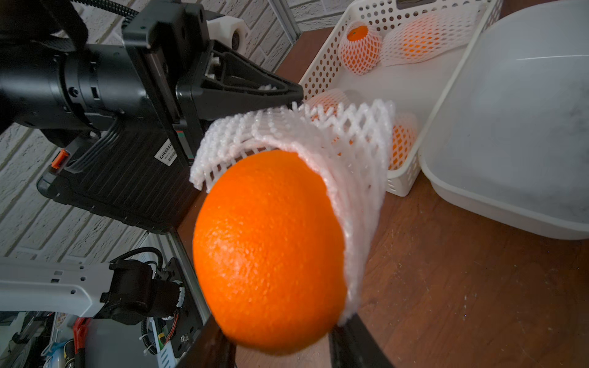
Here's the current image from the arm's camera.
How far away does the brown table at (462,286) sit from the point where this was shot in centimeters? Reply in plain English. The estimated depth of the brown table at (462,286) from the camera is 21.9 cm.
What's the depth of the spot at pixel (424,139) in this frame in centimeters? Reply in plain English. The spot at pixel (424,139) sits 23.8 cm from the camera.
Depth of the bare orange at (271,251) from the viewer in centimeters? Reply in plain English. Judging by eye, the bare orange at (271,251) is 6.1 cm from the camera.
